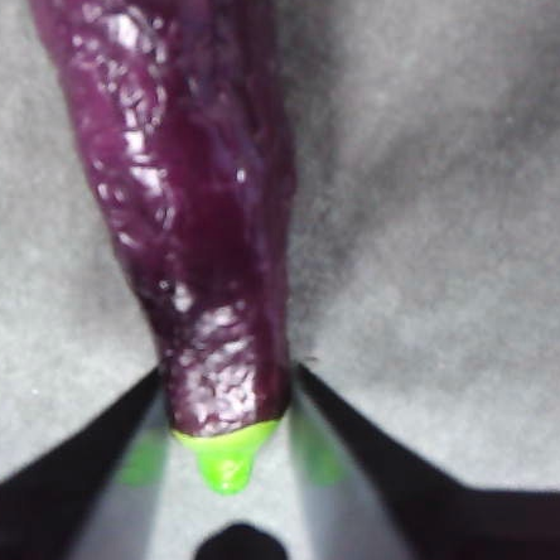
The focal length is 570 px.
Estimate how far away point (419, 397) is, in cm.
13.4
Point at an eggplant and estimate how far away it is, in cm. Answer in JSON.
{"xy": [186, 155], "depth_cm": 8.3}
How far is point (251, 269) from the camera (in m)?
0.10
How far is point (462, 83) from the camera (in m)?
0.11
